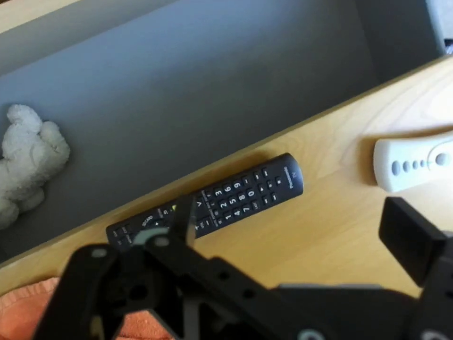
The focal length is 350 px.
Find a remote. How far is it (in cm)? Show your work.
Pixel: (414, 161)
Edges: (425, 137), (431, 179)
Span in pixels = sqrt((431 - 425)**2 + (179 - 137)**2) = 42 px
Physical span ~ 4.7 cm
Distance from the camera = focal length * physical span / span in pixels = 350 * 4.7 / 42 = 39.2 cm
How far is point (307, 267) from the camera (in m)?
0.43
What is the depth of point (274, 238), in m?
0.41
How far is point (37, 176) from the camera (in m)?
0.52
